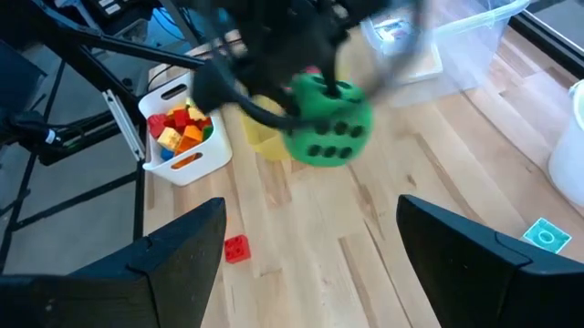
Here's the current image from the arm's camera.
Find how much the small teal card is above or below the end effector axis, per the wrist camera. Answer in centimetres. Tell me briefly.
Answer:
Go 13.2 centimeters down.
how far left-right is the small teal card relative to the hand
Answer in centimetres. Tell me briefly.
Answer:
Roughly 27.1 centimeters right.
fingertips to the small teal card, forward component along the gripper's pointing direction only (centimetres)? Tell me briefly.
Answer:
18.0 centimeters.
